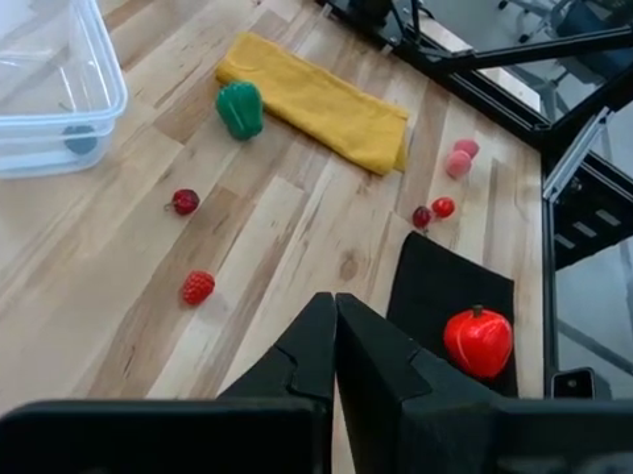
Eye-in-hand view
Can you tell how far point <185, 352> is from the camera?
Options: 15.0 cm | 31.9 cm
31.9 cm
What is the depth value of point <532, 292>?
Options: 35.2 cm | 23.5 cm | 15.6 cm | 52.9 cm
52.9 cm
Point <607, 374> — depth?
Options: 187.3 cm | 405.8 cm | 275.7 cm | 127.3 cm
187.3 cm
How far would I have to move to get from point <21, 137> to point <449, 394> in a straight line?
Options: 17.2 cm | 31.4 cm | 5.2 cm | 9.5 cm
31.4 cm
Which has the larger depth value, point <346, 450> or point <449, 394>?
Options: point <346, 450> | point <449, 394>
point <346, 450>
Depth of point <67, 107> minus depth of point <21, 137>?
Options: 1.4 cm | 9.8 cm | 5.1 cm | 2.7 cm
9.8 cm
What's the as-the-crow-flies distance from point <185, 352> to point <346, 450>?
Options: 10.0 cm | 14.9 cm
14.9 cm
